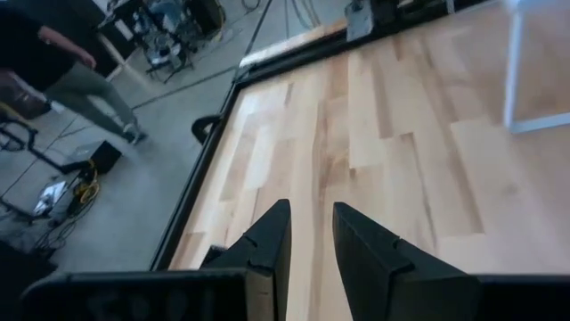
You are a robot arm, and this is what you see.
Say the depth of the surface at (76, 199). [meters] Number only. 2.685
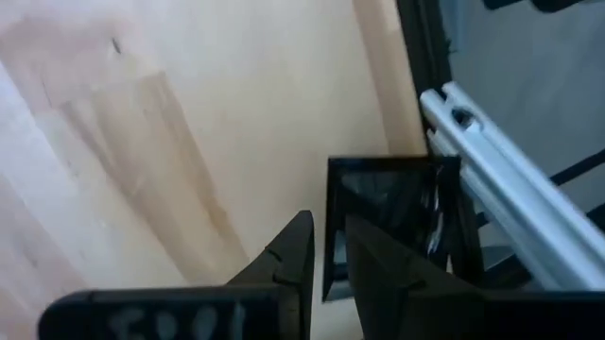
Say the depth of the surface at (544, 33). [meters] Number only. 0.156
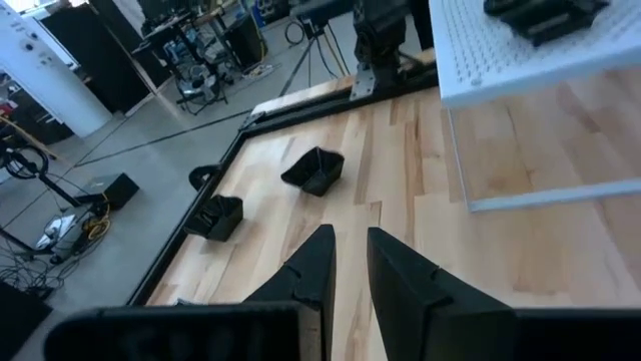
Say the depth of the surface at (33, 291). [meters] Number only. 2.347
